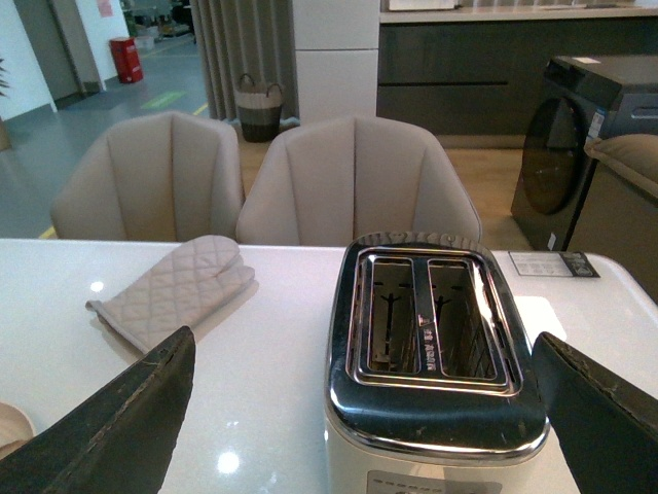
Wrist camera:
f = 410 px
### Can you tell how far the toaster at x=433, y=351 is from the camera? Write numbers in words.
thirty centimetres

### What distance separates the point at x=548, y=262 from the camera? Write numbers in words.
seventy-two centimetres

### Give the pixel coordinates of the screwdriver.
not visible

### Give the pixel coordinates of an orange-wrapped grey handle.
no orange-wrapped grey handle visible

